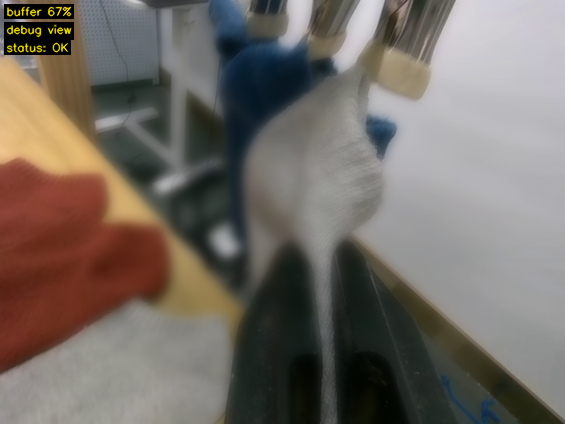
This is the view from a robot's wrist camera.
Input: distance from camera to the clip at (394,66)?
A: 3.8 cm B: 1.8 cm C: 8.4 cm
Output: C
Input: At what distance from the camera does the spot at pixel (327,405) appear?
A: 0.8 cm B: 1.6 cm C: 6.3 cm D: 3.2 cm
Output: C
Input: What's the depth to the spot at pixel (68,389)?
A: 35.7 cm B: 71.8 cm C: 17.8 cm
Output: C
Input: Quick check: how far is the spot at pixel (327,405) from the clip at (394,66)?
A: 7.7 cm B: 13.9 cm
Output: A
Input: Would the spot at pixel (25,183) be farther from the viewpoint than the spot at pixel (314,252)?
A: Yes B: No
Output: A
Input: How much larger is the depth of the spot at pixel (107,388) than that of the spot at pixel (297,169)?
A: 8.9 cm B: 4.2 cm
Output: A
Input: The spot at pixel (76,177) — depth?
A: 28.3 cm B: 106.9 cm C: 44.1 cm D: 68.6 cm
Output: A
